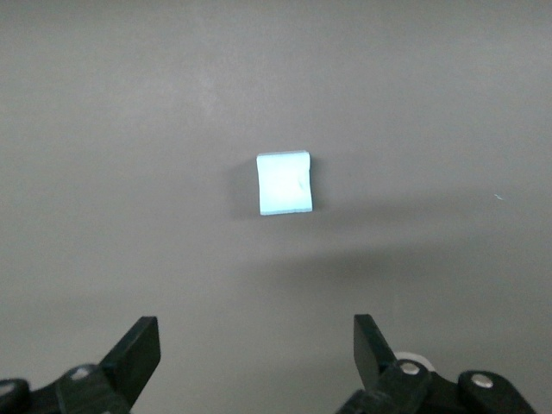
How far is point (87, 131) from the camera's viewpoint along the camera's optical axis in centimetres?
40.1

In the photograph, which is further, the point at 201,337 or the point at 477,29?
the point at 201,337

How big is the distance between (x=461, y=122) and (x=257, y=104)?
0.807 feet

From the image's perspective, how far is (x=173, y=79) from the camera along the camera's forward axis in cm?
38.9

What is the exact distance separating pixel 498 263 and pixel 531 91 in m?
0.214

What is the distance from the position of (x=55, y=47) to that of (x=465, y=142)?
496 mm

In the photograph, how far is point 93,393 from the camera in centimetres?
9.3

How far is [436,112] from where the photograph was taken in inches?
15.61

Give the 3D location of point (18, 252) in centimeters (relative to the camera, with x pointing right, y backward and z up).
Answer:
(-33.9, -43.1, -5.4)

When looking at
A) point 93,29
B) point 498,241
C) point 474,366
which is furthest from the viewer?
point 474,366

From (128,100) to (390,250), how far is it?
37.2 centimetres

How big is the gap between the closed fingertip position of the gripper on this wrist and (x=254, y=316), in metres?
0.297

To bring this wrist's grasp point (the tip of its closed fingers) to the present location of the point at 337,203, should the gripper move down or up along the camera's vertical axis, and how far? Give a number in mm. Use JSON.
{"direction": "up", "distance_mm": 72}

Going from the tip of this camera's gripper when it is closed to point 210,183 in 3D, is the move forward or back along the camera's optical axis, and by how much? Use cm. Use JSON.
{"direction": "forward", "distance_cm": 24.9}

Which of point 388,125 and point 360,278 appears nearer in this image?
point 388,125

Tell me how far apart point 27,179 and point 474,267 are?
582 mm

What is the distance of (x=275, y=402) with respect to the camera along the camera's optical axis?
0.477 m

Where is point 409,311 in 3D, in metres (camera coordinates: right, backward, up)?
(0.176, -0.448, -0.136)

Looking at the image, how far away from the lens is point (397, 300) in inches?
17.50

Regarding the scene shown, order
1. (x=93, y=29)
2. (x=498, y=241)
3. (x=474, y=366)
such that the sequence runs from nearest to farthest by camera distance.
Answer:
(x=93, y=29) → (x=498, y=241) → (x=474, y=366)

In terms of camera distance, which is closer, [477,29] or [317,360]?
[477,29]

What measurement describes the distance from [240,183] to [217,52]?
154 millimetres

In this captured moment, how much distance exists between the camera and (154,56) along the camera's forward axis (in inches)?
15.12

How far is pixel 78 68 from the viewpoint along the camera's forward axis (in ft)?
1.267

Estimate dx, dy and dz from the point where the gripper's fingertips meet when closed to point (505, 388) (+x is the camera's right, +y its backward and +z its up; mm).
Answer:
(75, 70, 12)

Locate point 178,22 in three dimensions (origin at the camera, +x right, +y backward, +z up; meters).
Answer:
(-0.113, -0.377, 0.214)

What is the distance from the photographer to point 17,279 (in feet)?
1.440
